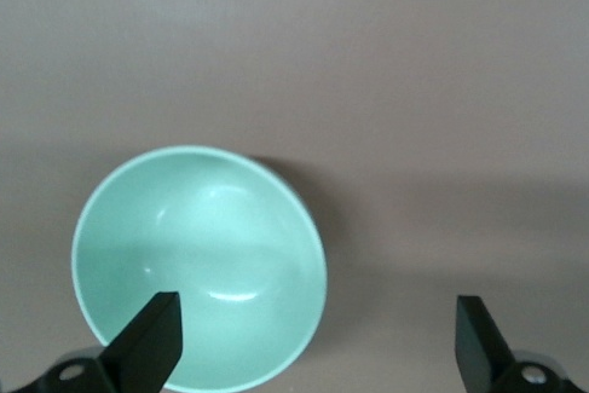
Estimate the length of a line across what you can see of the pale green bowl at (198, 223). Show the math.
Actual span ~ 13.8 cm
Edge pixels: (92, 193), (308, 340)
Span in the image = sqrt((308 - 92)**2 + (340 - 193)**2) = 261 px
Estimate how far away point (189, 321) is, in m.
0.28
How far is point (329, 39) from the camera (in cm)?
27.6
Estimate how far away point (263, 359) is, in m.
0.26
